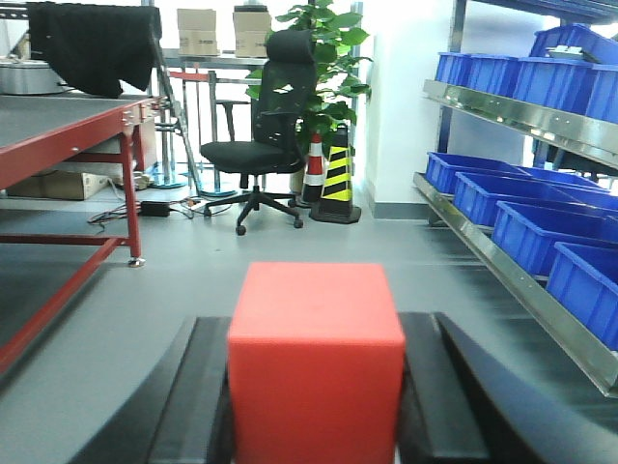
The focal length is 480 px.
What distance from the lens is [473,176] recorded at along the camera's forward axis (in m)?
2.220

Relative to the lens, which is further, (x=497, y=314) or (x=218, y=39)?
(x=218, y=39)

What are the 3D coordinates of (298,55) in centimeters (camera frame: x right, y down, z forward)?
(-5.1, -95.9, 287.5)

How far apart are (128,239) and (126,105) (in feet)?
2.088

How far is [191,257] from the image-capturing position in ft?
8.239

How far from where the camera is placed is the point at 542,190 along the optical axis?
2.227 metres

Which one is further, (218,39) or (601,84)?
(218,39)

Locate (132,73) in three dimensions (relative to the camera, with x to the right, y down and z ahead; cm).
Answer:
(-88.0, -71.2, 242.2)

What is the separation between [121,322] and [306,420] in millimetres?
2028

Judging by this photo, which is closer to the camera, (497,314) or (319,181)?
(497,314)

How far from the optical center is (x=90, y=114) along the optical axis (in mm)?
1957

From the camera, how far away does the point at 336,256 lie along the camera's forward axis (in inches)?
100.11

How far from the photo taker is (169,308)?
2029 millimetres

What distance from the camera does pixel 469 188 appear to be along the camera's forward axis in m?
2.103

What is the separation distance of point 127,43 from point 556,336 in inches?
84.23

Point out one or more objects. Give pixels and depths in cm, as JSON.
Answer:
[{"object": "steel shelf rail", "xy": [502, 262], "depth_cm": 169.9}, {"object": "magnetic block", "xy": [316, 362], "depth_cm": 8.2}, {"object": "office chair", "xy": [255, 156], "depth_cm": 271.6}]

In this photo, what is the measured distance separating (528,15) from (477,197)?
49.20 inches

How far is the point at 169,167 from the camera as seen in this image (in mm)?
3748
